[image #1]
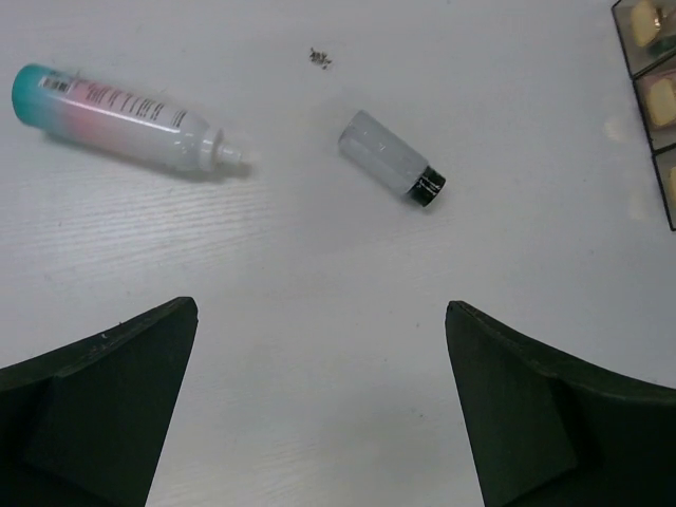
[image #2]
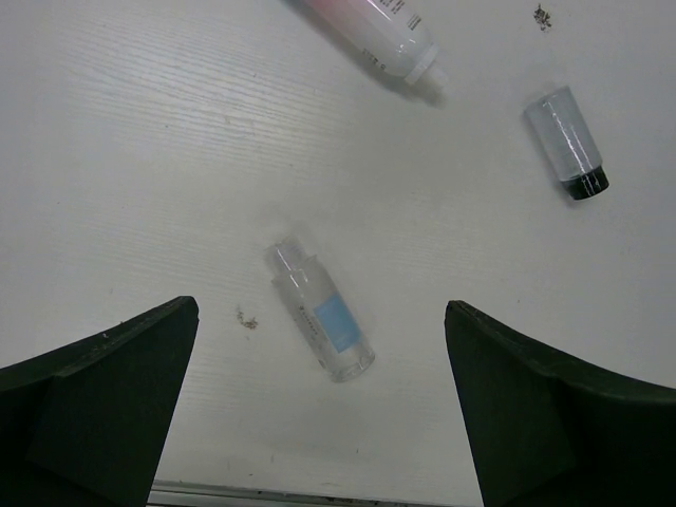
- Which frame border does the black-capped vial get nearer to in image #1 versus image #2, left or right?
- Left.
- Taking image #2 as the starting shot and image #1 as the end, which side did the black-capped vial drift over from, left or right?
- Right.
